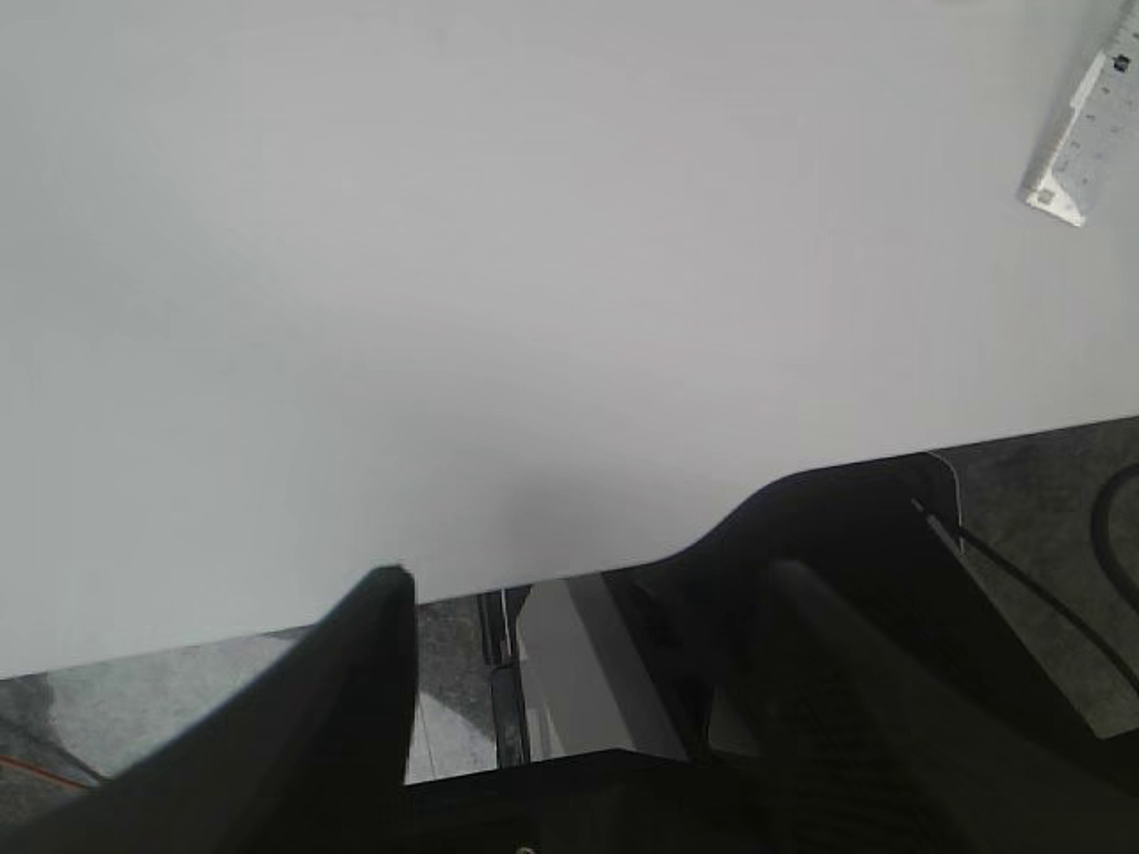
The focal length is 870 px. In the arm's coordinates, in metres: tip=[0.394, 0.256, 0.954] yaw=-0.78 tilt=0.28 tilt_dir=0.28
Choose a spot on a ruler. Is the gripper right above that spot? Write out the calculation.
Ruler: pixel (1070, 173)
Where the gripper would land: (502, 422)
Gap right in the picture ≈ 0.211 m
Gap up in the picture ≈ 0.090 m
Picture right, in the arm's axes = (cos(yaw), sin(yaw)) = (cos(-0.78), sin(-0.78)) = (0.711, -0.703)
Picture up, in the arm's axes = (-sin(yaw), cos(yaw)) = (0.703, 0.711)
Move = gap right × picture right + gap up × picture up = 0.211 × (0.711, -0.703) + 0.090 × (0.703, 0.711) = (0.213, -0.084) m
Target = tip + move = (0.394, 0.256) + (0.213, -0.084) = (0.607, 0.172) m
Length of the move = √(0.213² + (-0.084)²) = 0.229 m
Lined up (within 0.02 m)? 0.229 ≥ 0.02, so no
